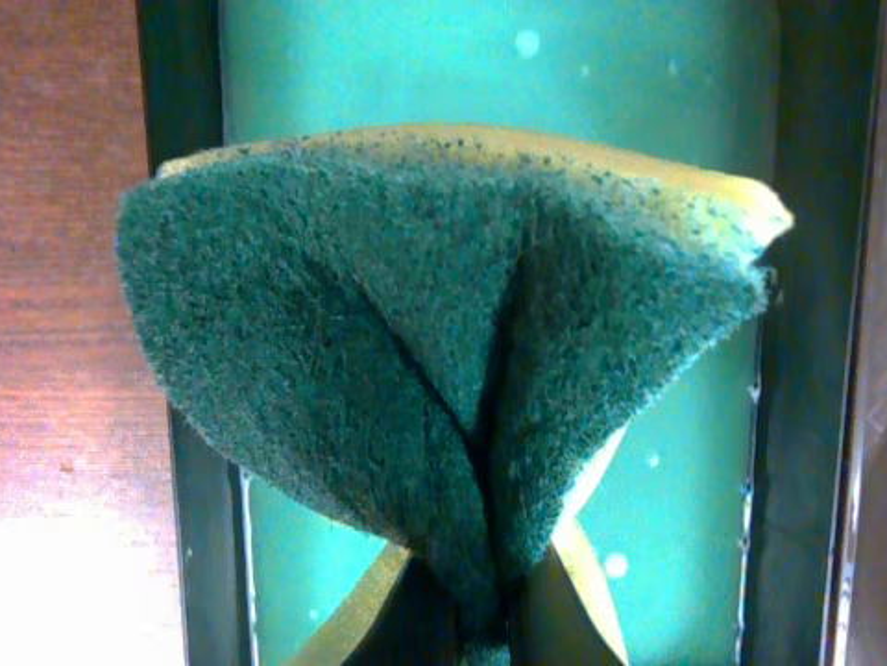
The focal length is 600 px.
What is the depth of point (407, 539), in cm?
7.1
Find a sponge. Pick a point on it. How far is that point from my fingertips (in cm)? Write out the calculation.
Where the fingertips would meet: at (483, 546), depth ≈ 9.5 cm
Sponge: at (427, 295), depth ≈ 6.7 cm
Ahead = object depth − fingertip depth = 6.7 − 9.5 = -2.8 cm
Right of the fingertips ≈ -0.6 cm
Down from the fingertips ≈ -3.8 cm
Total distance = √(ahead² + right² + down²) = √((-2.8)² + (-0.6)² + (-3.8)²) = 4.8 cm
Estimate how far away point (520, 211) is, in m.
0.064
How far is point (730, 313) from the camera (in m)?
0.062
